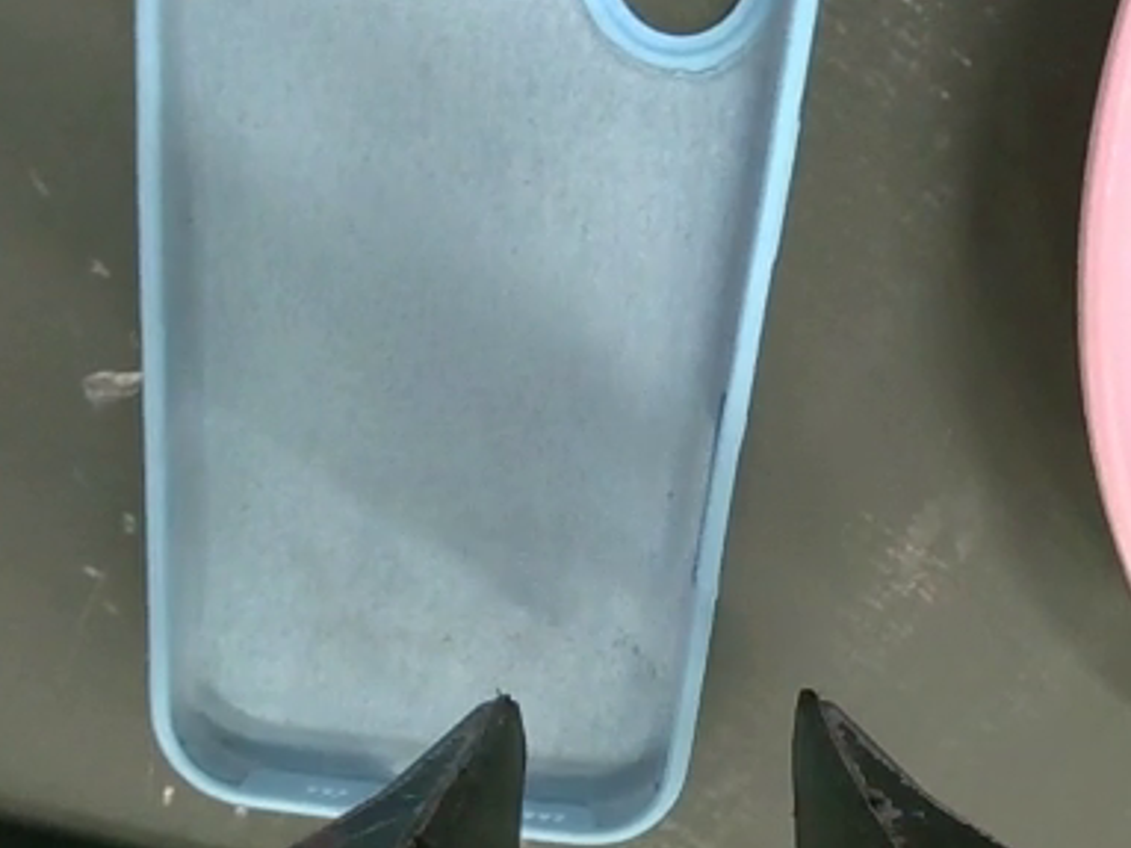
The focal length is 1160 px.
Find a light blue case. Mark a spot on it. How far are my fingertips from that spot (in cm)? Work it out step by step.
Where the fingertips would meet: pixel (658, 725), depth ≈ 14.9 cm
Light blue case: pixel (462, 211), depth ≈ 14.7 cm
Ahead = object depth − fingertip depth = 14.7 − 14.9 = -0.2 cm
Right of the fingertips ≈ -2.5 cm
Down from the fingertips ≈ -6.6 cm
Total distance = √(ahead² + right² + down²) = √((-0.2)² + (-2.5)² + (-6.6)²) = 7.1 cm
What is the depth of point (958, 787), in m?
0.182
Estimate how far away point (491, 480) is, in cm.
16.2
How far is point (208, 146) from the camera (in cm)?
14.3
